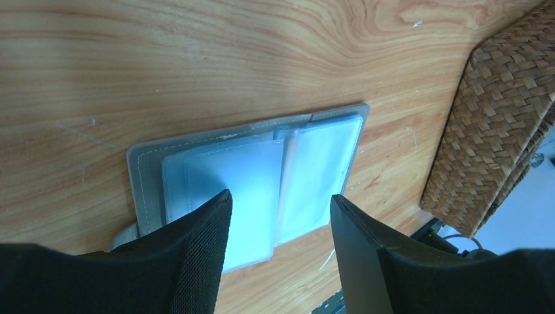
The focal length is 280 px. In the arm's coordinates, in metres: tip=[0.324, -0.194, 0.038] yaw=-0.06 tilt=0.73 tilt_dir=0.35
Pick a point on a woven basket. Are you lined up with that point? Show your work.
Woven basket: at (502, 117)
Spot straight below the gripper: (252, 170)
Error right in the picture ≈ 0.259 m
Error up in the picture ≈ -0.021 m (as if seen from straight overhead; perspective puts the point's pixel above the landing spot)
Picture right, in the arm's axes = (cos(yaw), sin(yaw)) = (cos(-0.06), sin(-0.06)) = (0.998, -0.060)
Picture up, in the arm's axes = (-sin(yaw), cos(yaw)) = (0.060, 0.998)
Move = error right × picture right + error up × picture up = 0.259 × (0.998, -0.060) + (-0.021) × (0.060, 0.998) = (0.257, -0.036) m
Goal = tip + move = (0.324, -0.194) + (0.257, -0.036) = (0.581, -0.230) m
Length of the move = √(0.257² + (-0.036)²) = 0.260 m
Lined up (within 0.02 m)? 0.260 ≥ 0.02, so no
